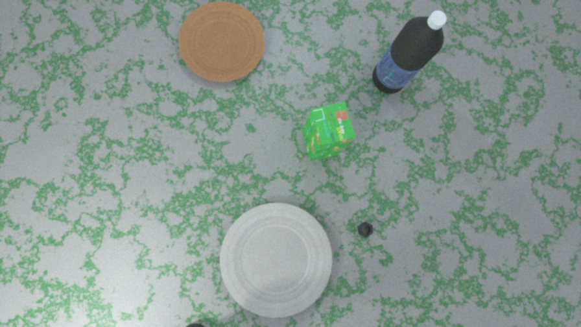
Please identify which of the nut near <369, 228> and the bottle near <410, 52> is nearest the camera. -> It's the bottle.
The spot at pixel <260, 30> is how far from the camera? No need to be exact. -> 1.12 m.
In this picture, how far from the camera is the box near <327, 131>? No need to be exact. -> Close to 0.91 m.
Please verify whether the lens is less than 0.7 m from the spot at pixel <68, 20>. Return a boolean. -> false
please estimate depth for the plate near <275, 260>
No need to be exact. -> Estimated at 1.05 m.
